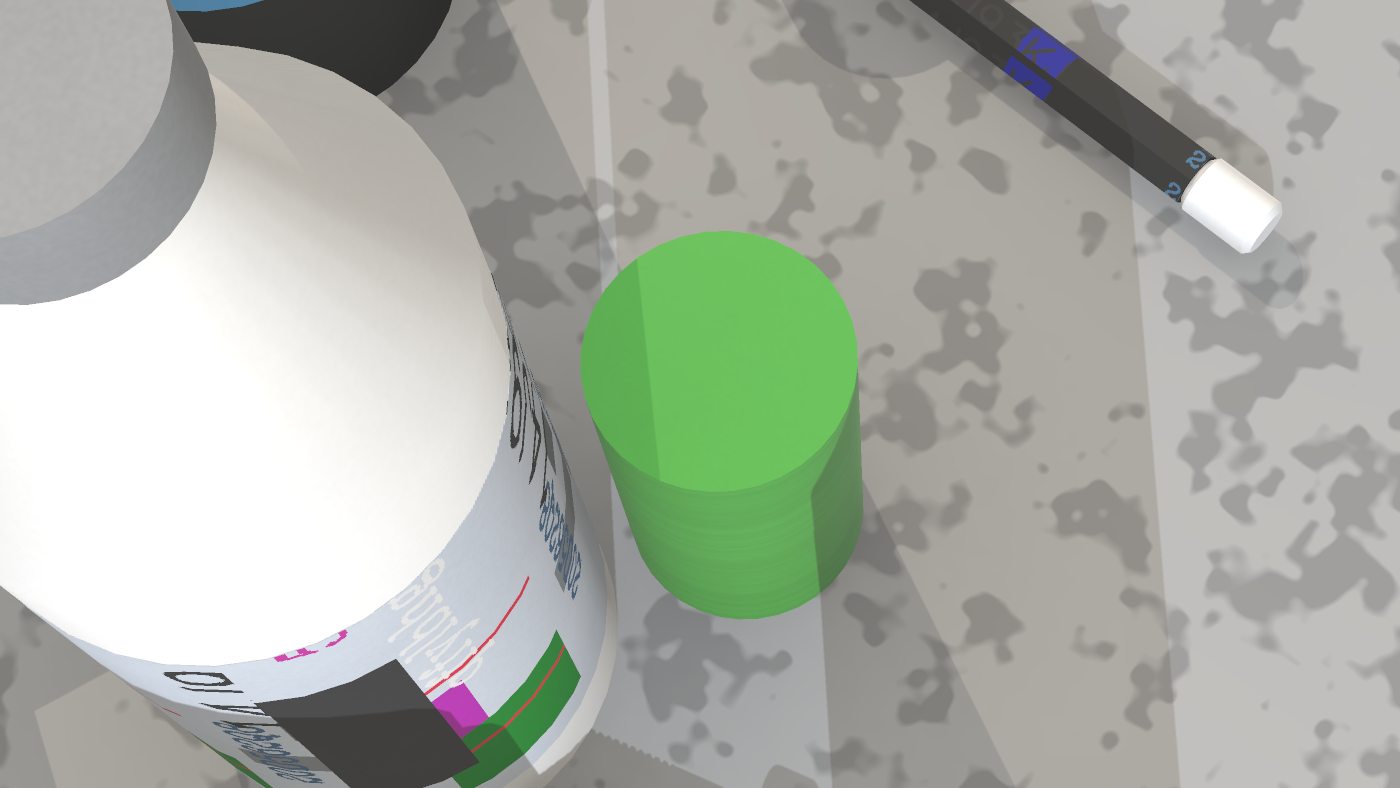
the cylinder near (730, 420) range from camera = 305 millimeters
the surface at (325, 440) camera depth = 226 millimeters
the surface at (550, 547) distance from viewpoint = 295 millimeters
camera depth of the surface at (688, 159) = 386 millimeters
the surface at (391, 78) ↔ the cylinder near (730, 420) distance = 115 millimeters
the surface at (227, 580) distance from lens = 231 millimeters
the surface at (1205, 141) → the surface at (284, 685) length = 184 millimeters
